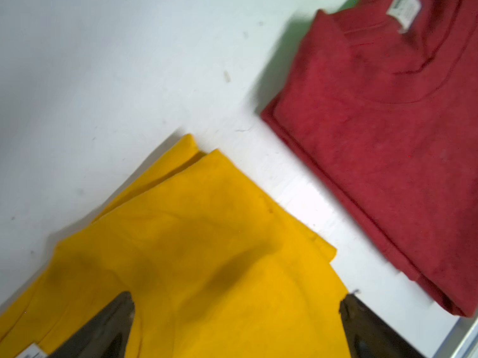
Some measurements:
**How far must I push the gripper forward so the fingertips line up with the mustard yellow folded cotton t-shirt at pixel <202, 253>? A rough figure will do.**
4 cm

